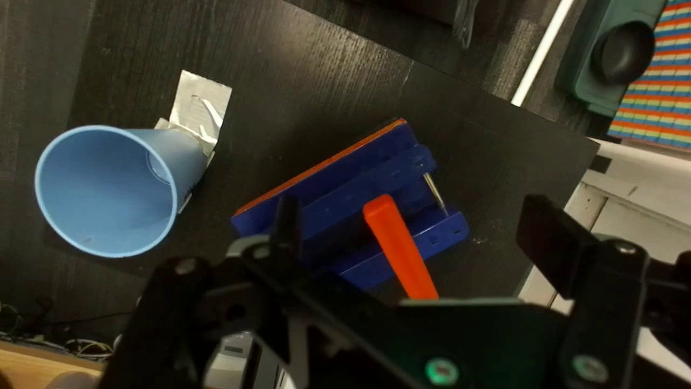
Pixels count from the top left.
Q1. Q: distance between the metal rod seen at (436,195) and the surface at (40,279)?
Options: 1.570 meters | 0.976 meters
A1. 1.570 meters

Q2. What's the spatial distance between the surface at (115,316) and the surface at (112,200)?
Options: 1.381 meters | 2.717 meters
A2. 1.381 meters

Q3. From the camera, how far is the surface at (115,316)?
Options: 2.716 meters | 1.433 meters | 5.147 meters
A3. 1.433 meters

Q4. What is the distance between the camera and the metal rod seen at (436,195)?
Options: 0.243 meters | 0.386 meters
A4. 0.386 meters

Q5. How far away from the viewer does the surface at (112,200) sit?
Options: 0.084 meters | 0.309 meters | 0.161 meters | 0.044 meters
A5. 0.309 meters

